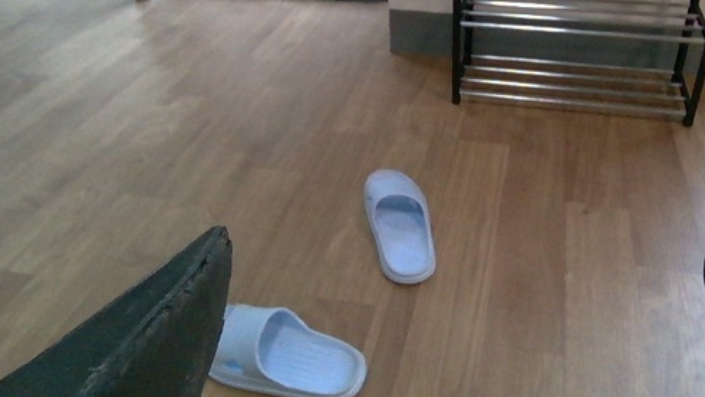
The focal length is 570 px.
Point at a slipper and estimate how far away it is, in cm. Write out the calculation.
Pixel: (270, 356)
Opposite edges: (282, 396), (299, 319)
Size in the image = √((299 − 282)² + (396 − 319)²) = 79 px
Real size ≈ 9.0 cm
Depth = focal length × real size ÷ size in the image = 570 × 9.0 ÷ 79 = 64.9 cm
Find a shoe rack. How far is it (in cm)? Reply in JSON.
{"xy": [490, 76], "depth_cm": 127.7}
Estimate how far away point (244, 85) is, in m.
1.25
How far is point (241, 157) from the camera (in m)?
1.03
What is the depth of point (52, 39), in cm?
144.1
